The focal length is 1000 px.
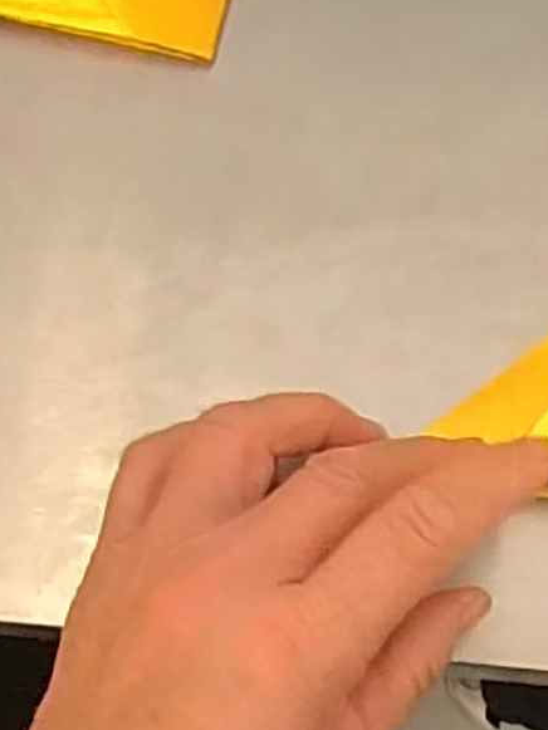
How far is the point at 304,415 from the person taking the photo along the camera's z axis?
0.259 metres

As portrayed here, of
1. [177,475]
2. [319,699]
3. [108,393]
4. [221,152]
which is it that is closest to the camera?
[319,699]

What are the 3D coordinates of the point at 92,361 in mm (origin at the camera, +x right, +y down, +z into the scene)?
(-53, 0, 299)

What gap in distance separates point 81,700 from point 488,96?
0.741ft

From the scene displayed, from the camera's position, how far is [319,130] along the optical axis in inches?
12.89

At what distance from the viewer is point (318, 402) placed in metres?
0.264

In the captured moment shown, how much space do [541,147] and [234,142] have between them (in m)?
0.098

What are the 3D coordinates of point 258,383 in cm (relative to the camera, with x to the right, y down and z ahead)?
(-0.4, 0.6, 29.4)

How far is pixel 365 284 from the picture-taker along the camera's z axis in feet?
1.014

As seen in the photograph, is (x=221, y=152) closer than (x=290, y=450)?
No

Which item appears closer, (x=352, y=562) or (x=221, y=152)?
(x=352, y=562)

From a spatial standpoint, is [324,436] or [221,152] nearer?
[324,436]

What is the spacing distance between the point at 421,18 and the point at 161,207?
0.110m

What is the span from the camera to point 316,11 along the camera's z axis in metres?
0.341

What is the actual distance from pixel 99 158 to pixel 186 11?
0.183 feet

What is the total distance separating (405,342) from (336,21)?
113mm

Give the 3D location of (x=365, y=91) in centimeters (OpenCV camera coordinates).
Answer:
(3.0, -8.7, 33.2)

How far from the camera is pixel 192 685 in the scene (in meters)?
0.214

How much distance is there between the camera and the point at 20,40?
34.0cm

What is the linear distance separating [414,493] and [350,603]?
1.11 inches

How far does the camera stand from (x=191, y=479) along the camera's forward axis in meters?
0.246

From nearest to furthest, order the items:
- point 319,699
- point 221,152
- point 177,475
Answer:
1. point 319,699
2. point 177,475
3. point 221,152

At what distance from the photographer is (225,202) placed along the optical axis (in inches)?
12.55
